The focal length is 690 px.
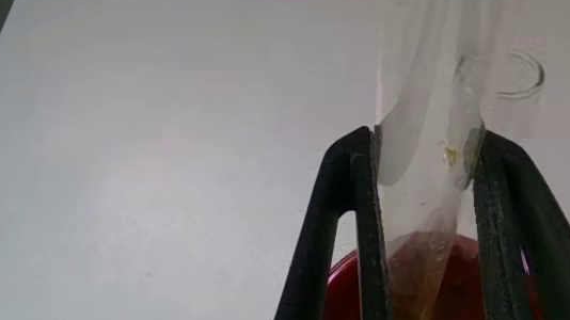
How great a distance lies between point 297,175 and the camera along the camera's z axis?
0.325 metres

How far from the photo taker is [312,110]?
1.091ft

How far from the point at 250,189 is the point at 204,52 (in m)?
0.077

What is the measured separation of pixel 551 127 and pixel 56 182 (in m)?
0.240

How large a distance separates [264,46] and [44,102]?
0.387 feet

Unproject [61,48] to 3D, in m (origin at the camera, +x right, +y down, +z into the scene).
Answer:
(-0.115, -0.058, 0.378)

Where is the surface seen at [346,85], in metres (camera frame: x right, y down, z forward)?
(0.031, -0.036, 0.332)

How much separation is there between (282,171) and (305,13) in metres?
0.082

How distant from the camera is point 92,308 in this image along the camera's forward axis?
0.331 metres

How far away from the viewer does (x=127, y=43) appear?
0.369 meters

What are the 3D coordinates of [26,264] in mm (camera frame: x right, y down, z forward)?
(-123, 50, 347)

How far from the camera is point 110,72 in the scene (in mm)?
367

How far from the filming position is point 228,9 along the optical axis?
1.182ft

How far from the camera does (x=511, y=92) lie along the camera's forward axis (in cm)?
30.9

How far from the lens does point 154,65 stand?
1.186 ft

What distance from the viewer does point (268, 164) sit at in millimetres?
330

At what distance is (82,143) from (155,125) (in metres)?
0.038
